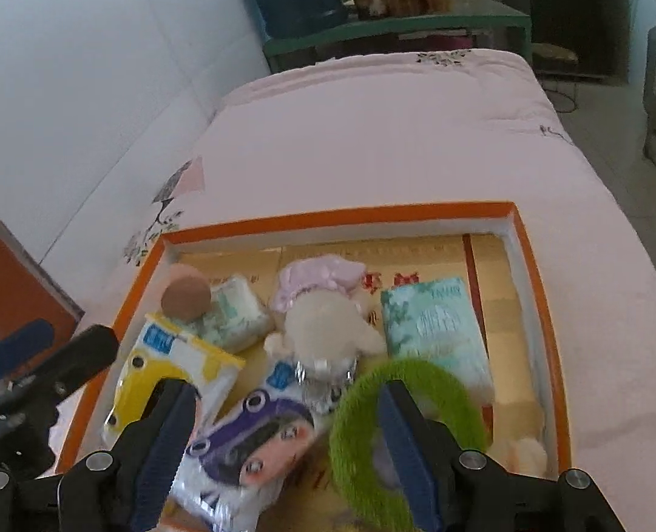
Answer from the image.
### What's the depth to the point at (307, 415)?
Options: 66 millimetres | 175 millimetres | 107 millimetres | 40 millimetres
175 millimetres

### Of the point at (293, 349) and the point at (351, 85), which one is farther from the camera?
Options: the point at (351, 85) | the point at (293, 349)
the point at (351, 85)

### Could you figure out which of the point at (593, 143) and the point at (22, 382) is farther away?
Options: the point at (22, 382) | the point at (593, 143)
the point at (593, 143)

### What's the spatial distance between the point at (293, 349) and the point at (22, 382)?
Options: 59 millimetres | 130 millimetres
130 millimetres

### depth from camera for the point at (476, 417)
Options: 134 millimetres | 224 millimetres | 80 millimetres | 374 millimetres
134 millimetres

